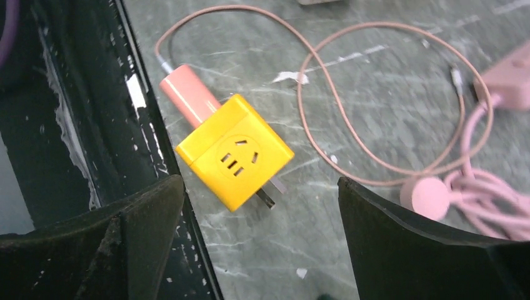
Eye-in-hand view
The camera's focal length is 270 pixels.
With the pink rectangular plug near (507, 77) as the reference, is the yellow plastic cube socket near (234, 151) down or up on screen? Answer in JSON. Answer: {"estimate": "down"}
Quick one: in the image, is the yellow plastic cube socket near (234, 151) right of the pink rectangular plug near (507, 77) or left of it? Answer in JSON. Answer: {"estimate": "left"}
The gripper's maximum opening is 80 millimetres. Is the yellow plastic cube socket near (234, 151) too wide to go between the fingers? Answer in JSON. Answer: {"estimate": false}
